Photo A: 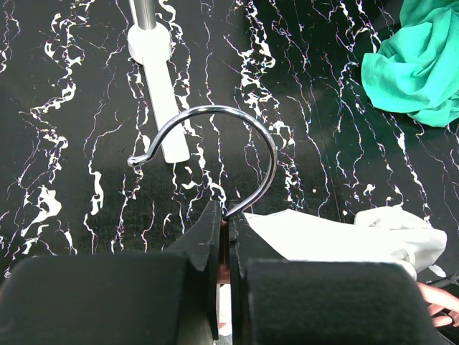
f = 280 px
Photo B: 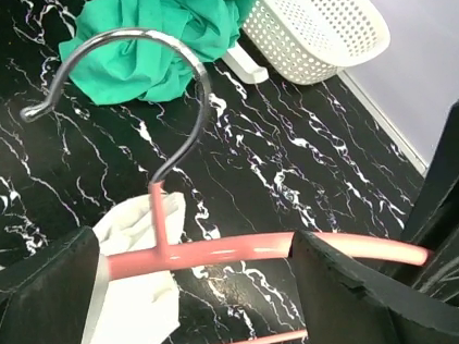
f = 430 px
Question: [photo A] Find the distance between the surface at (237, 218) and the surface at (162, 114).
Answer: 10.3 inches

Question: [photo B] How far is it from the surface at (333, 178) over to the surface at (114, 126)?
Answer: 12.9 inches

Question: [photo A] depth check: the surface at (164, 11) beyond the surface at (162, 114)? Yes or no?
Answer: yes

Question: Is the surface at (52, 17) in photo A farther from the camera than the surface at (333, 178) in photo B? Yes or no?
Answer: no

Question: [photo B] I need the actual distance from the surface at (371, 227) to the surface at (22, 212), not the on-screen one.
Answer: 18.5 inches

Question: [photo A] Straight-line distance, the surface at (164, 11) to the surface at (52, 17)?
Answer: 6.3 inches

